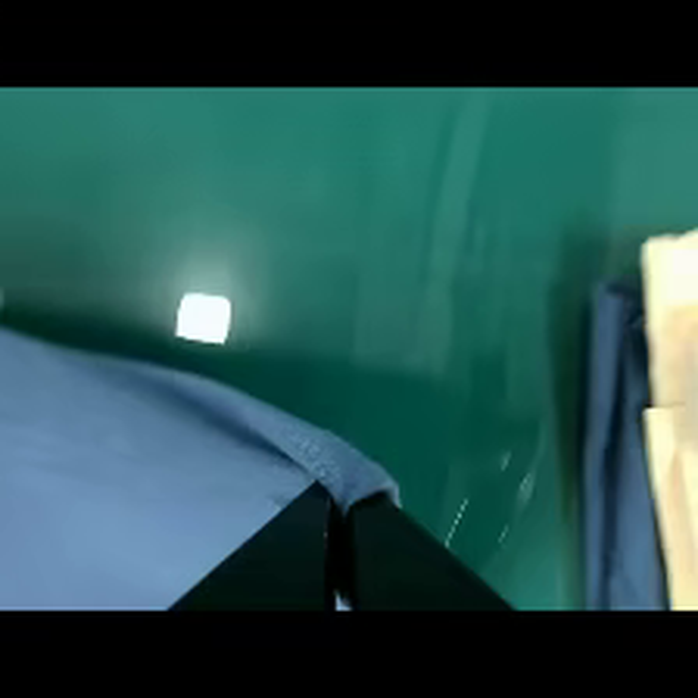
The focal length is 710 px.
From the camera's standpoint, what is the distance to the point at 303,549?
0.125 meters

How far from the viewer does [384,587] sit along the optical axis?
114mm

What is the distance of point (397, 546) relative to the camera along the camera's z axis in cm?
12.6

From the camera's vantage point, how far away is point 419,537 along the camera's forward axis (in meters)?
0.130
